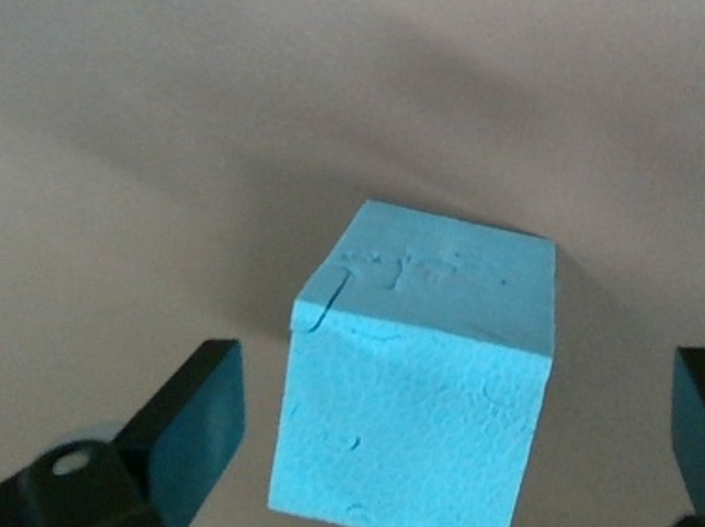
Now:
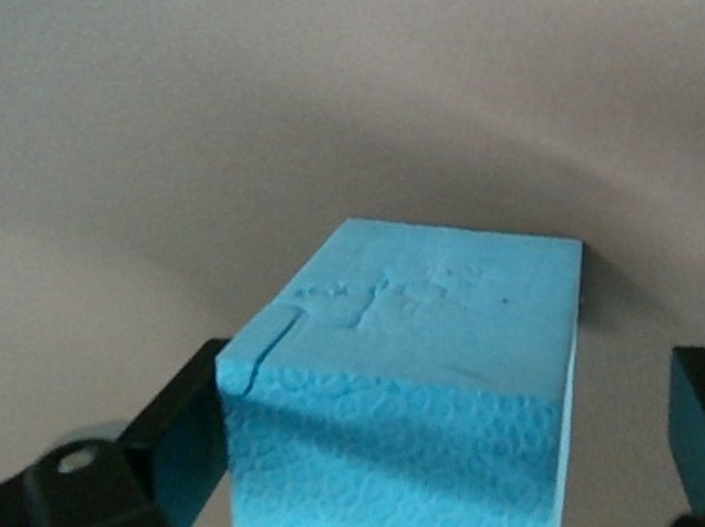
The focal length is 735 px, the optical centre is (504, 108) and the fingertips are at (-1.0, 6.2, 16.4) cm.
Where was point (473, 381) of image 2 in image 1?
[491, 339]
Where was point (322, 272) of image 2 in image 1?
[357, 243]
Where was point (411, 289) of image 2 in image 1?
[429, 264]
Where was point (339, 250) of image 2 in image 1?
[366, 226]
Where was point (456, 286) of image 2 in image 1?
[463, 266]
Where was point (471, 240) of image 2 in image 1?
[470, 231]
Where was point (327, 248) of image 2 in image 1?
[357, 223]
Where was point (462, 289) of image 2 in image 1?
[468, 269]
